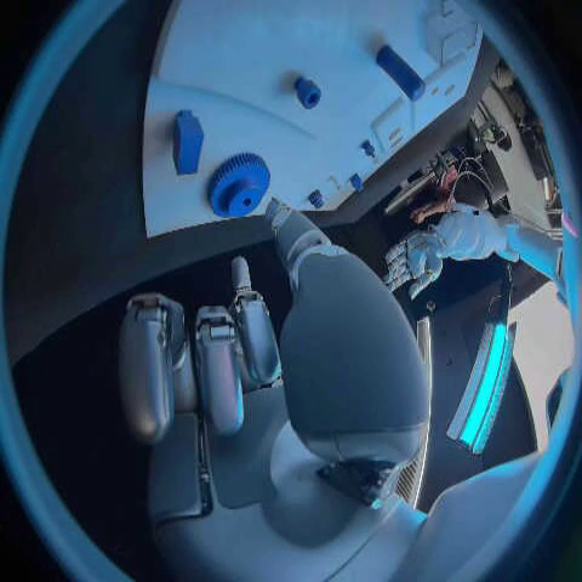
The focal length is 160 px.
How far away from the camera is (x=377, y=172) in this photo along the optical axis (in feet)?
1.039

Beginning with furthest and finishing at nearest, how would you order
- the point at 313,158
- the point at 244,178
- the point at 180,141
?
the point at 313,158 > the point at 244,178 > the point at 180,141

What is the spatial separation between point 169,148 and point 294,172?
0.143m

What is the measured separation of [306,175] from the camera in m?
0.199

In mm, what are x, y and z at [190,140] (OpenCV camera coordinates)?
(-46, -59, 60)

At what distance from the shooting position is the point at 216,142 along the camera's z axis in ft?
0.304

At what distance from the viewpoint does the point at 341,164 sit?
0.215 m

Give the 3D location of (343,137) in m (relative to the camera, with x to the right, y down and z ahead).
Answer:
(0.069, -0.146, 0.157)

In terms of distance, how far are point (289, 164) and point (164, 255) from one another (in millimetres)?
173

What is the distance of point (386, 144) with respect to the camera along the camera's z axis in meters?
0.199

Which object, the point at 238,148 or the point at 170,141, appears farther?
the point at 238,148

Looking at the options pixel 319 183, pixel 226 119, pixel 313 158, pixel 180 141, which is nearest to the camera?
pixel 180 141

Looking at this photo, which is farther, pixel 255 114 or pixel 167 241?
pixel 167 241

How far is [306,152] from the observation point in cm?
15.5

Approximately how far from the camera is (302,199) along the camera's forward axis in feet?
0.839

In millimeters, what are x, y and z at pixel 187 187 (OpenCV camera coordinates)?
(-82, -69, 113)

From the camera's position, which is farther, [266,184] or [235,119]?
[266,184]

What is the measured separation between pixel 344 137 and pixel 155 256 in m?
0.255

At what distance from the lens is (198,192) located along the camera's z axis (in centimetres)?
12.4

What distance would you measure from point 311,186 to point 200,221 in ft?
0.536

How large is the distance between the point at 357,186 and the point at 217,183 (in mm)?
263

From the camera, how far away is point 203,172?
109mm

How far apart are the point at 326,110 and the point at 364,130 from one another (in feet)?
0.291
